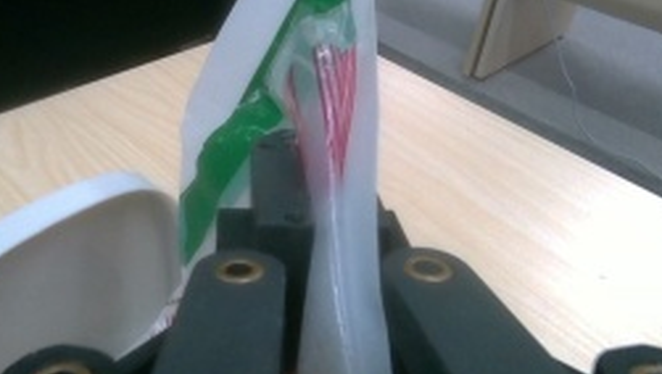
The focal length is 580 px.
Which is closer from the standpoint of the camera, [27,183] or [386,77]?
[27,183]

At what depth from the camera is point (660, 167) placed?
1.638 metres

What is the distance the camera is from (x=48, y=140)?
42.8 centimetres

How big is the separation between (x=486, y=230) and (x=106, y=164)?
0.918ft

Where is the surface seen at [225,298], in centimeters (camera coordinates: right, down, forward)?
(-1.2, 1.3, 6.7)

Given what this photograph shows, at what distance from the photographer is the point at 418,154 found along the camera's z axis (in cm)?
47.7

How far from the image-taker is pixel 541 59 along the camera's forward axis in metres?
2.013

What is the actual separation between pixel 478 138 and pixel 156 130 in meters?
0.270

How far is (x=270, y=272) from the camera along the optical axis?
0.238ft

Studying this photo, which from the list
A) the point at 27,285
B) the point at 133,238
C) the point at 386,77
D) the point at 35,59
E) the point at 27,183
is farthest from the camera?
the point at 35,59

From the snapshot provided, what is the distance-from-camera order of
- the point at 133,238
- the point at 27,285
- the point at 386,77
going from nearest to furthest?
the point at 27,285
the point at 133,238
the point at 386,77

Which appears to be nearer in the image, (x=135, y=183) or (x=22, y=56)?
(x=135, y=183)

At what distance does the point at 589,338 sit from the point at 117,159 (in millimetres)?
334

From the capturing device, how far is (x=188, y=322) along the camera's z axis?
0.062 meters

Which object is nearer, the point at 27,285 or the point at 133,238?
the point at 27,285

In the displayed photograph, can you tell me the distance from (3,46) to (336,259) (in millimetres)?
659

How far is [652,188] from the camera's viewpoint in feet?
5.127

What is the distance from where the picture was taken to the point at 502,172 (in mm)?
473

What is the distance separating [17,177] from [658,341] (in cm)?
42.7

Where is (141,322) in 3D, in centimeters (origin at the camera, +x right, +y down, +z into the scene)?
(-6.3, 4.5, 18.8)

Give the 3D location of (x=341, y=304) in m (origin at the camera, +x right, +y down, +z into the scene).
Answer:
(0.001, 0.014, 0.074)

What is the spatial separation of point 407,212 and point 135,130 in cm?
22.4

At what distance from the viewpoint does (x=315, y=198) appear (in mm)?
87
